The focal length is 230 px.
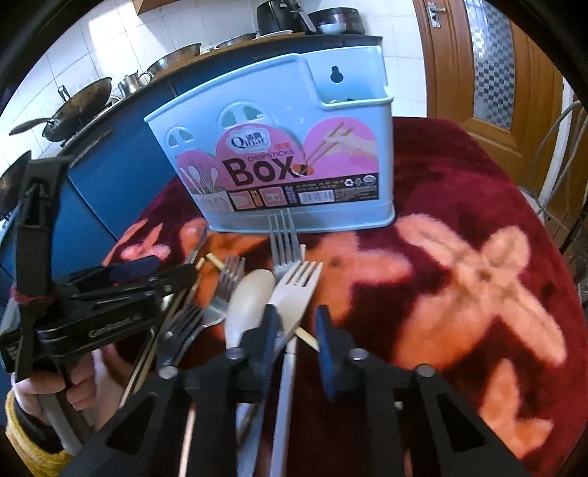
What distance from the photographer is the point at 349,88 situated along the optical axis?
14.2cm

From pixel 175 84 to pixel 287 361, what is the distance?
0.71m

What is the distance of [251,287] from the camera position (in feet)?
0.47

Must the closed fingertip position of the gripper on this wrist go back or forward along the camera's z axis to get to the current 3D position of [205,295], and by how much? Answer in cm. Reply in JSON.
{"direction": "forward", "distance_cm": 4.1}

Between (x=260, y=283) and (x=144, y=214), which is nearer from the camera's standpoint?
(x=260, y=283)

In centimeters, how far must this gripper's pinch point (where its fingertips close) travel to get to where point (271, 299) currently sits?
2.1

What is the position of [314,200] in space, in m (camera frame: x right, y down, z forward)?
(0.015, -0.042, 0.171)

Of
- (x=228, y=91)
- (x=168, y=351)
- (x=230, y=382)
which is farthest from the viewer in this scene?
(x=168, y=351)

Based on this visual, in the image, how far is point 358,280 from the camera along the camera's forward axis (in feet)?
0.48

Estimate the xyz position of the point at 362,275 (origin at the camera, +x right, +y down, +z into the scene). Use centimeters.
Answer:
(4.6, 1.4, 14.9)

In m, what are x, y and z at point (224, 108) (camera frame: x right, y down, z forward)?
(-0.046, -0.096, 0.119)

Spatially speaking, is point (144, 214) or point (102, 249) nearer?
point (144, 214)

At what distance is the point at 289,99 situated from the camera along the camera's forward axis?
0.365ft

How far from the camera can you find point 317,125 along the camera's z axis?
0.12 m

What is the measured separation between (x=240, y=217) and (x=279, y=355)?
0.13 meters

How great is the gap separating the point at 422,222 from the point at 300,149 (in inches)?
4.62

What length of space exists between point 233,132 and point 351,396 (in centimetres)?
16.1

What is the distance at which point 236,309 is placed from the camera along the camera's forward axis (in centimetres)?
13.4

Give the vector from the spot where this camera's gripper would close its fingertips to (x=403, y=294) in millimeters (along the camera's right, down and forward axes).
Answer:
(68, -11, 2)

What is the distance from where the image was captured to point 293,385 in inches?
4.27

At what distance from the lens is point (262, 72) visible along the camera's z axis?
0.10 m

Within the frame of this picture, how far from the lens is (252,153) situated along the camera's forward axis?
5.71 inches

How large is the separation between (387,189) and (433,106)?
4.611 ft

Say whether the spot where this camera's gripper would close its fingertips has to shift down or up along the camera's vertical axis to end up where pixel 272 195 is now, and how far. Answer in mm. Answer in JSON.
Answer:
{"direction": "up", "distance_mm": 84}

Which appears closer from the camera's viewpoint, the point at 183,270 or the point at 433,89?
the point at 183,270

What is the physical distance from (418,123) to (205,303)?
1.384 feet

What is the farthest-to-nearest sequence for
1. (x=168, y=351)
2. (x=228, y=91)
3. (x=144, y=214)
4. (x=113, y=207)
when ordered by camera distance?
(x=113, y=207) > (x=144, y=214) > (x=168, y=351) > (x=228, y=91)
